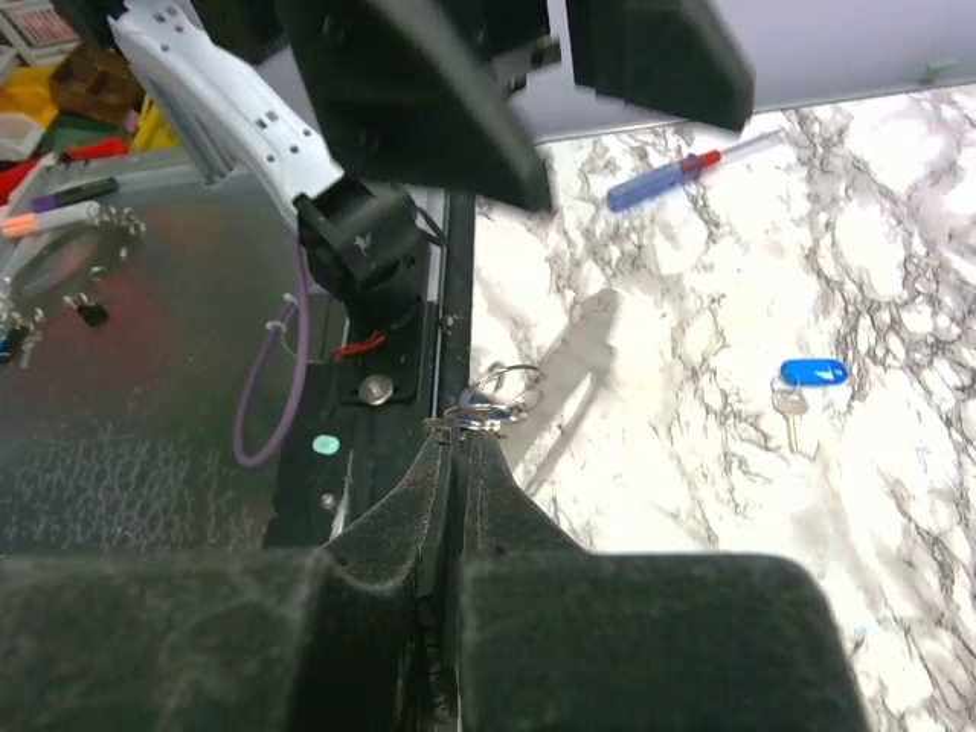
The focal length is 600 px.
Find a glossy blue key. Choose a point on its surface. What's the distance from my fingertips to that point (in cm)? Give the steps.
Where the fingertips would meet: pixel (469, 449), depth ≈ 14.9 cm
Glossy blue key: pixel (801, 372), depth ≈ 45.0 cm
Forward = object depth − fingertip depth = 45.0 − 14.9 = 30.1 cm
Right of the fingertips ≈ 24.0 cm
Down from the fingertips ≈ -1.8 cm
Total distance = √(forward² + right² + down²) = √(30.1² + 24.0² + (-1.8)²) = 38.5 cm
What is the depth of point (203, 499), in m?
0.484
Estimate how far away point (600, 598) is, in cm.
3.1
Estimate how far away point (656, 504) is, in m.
0.419
